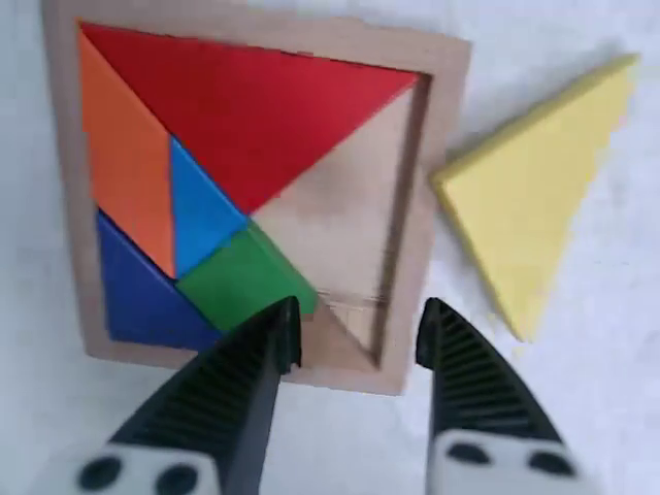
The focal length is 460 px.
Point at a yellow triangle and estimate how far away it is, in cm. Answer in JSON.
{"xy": [541, 197], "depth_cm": 14.6}
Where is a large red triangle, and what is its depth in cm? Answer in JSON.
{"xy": [249, 103], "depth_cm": 14.5}
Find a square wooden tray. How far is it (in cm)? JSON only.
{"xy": [438, 135], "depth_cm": 14.7}
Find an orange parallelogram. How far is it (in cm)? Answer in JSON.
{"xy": [125, 155], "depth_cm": 15.1}
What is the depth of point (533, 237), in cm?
15.1
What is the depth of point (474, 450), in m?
0.076
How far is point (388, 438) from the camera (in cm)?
19.8
